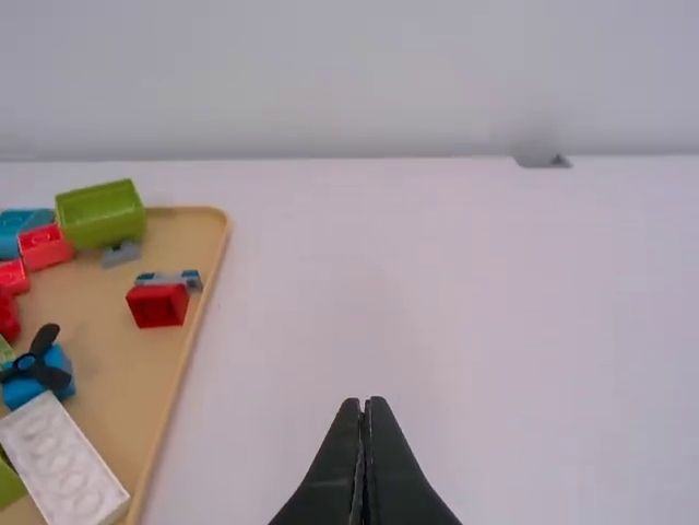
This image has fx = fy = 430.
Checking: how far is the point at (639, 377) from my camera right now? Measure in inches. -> 11.5 in
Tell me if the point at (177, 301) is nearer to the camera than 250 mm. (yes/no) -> no
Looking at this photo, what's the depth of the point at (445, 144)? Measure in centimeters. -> 56.2 cm
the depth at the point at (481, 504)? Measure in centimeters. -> 22.9 cm
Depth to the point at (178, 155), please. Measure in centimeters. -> 55.8 cm
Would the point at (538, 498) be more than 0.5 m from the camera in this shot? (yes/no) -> no
